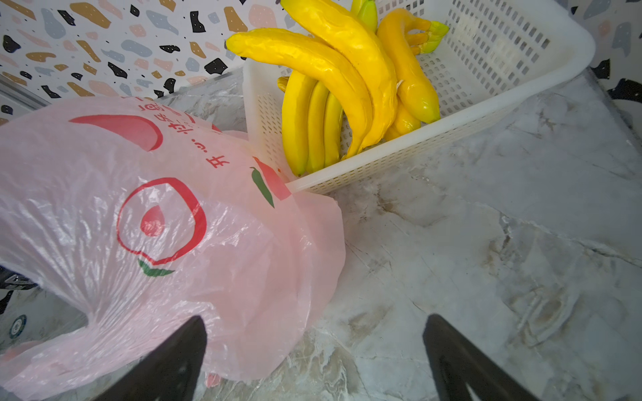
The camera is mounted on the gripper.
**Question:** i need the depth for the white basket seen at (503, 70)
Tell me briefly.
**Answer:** About 26.7 centimeters from the camera.

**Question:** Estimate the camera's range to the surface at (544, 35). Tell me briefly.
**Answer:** It's 22.1 centimeters away.

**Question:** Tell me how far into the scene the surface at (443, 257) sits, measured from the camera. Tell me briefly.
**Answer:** 26.7 centimeters, roughly.

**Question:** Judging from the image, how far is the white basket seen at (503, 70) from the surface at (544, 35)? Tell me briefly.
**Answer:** The distance is about 4.6 centimeters.

